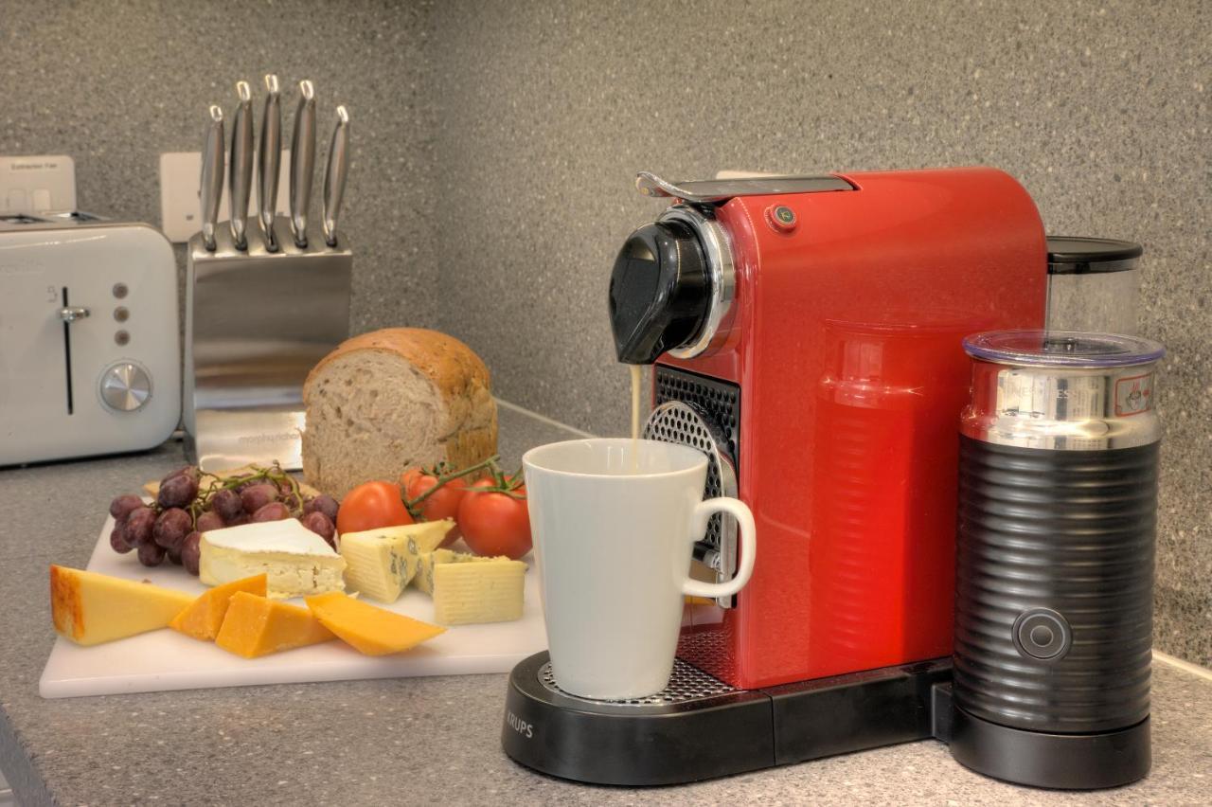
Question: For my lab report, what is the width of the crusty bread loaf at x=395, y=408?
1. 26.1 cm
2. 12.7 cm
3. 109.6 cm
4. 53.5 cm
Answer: 2.

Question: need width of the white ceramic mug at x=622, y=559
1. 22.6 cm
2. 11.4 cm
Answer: 2.

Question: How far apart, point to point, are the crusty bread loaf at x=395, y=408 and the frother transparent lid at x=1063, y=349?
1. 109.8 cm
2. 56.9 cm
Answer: 2.

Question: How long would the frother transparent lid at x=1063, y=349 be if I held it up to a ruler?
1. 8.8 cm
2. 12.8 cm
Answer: 1.

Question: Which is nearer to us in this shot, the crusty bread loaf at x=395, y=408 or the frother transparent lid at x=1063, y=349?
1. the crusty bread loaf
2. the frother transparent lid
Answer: 2.

